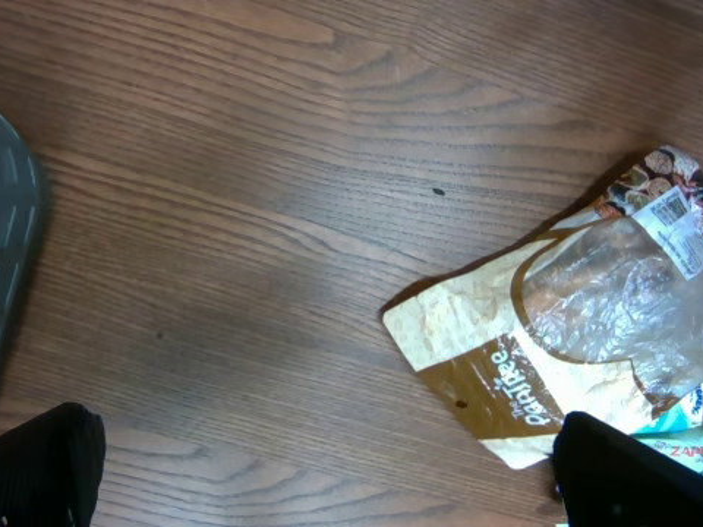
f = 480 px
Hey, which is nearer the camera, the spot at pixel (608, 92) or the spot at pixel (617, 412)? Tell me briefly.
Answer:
It looks like the spot at pixel (617, 412) is nearer.
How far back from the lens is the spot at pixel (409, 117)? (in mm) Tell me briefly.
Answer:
It's about 317 mm away.
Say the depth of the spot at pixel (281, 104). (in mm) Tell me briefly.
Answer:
Around 303 mm.
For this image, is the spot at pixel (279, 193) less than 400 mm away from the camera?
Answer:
yes
